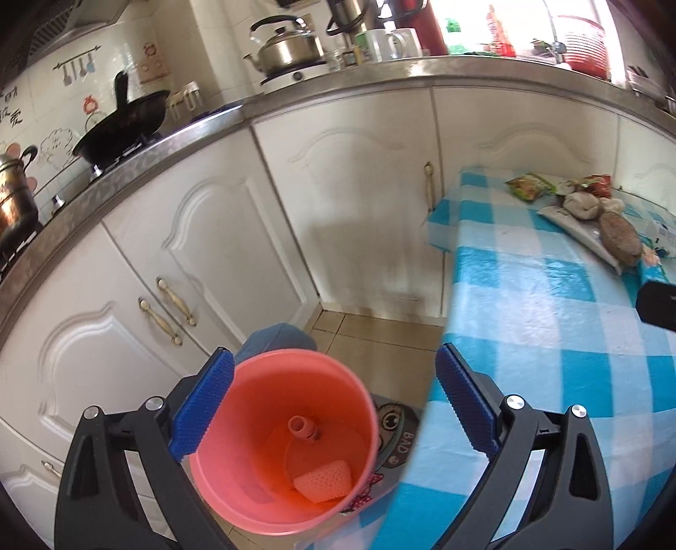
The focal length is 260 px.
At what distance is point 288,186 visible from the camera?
24.63 inches

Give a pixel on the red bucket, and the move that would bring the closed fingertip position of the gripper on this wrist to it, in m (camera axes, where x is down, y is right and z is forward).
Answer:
[270,486], offset (0.286, -0.098, 0.160)

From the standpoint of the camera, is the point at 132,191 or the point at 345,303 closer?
the point at 132,191

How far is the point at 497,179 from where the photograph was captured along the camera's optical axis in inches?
13.87

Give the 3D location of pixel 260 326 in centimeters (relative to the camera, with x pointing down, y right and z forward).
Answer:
(13.4, -19.5, 66.3)

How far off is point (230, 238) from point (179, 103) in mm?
605

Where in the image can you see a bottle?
(302, 427)

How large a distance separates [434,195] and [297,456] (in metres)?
0.568

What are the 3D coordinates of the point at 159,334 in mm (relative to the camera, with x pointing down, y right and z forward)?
(109, -329, 399)

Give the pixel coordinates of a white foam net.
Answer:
[323, 480]

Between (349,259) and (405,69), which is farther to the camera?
(349,259)

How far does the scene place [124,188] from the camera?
29.8 cm

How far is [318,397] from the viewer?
34.8 cm

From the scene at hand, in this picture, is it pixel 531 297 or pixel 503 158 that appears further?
pixel 503 158

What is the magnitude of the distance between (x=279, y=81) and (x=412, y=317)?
2.775ft

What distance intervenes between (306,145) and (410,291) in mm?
482

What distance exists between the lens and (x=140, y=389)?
13.85 inches

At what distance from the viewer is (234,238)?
21.79 inches

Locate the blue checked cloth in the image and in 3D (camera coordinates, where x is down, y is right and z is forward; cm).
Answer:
(549, 338), at (4.8, 16.7, 14.5)

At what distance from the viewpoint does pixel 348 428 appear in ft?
1.292

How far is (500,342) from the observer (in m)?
0.160
